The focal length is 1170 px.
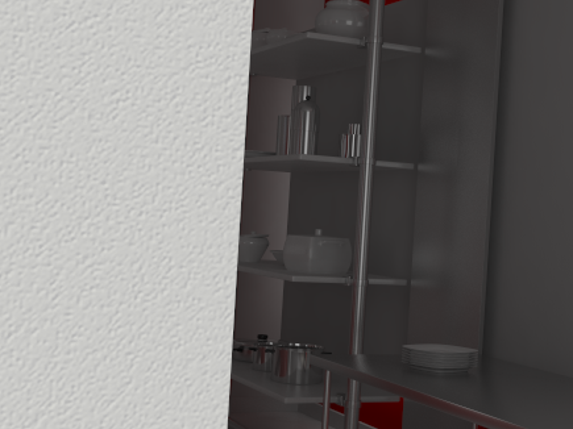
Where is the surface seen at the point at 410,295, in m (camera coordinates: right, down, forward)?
(0.53, 0.35, 4.99)

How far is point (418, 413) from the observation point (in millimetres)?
4859

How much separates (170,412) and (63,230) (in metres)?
0.14

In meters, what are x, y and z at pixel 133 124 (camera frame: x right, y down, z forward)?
(-0.10, -0.06, 0.79)

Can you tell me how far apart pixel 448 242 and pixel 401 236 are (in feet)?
1.90

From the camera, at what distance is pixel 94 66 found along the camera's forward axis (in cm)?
78

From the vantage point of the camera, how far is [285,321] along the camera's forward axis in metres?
6.55

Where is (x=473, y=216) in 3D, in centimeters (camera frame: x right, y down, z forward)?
(73, 1, 452)

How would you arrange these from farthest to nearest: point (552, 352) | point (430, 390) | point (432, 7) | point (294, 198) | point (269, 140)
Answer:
1. point (269, 140)
2. point (294, 198)
3. point (432, 7)
4. point (552, 352)
5. point (430, 390)

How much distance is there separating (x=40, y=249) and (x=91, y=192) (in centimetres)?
5

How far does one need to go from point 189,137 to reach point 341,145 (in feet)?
14.2

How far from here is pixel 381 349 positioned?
539cm

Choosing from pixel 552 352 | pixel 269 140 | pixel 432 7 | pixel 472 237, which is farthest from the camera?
pixel 269 140

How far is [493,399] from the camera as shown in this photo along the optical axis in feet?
10.8

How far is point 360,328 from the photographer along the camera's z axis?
4.87m

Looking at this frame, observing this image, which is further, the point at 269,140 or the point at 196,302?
the point at 269,140

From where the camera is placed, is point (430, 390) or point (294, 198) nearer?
point (430, 390)

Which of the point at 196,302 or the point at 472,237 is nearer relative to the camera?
the point at 196,302

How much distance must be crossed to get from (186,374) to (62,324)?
0.09 m

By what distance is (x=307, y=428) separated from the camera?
6493 mm

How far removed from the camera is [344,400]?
4.89 meters

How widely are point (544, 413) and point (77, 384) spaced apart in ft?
8.15

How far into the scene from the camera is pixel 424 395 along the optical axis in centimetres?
336
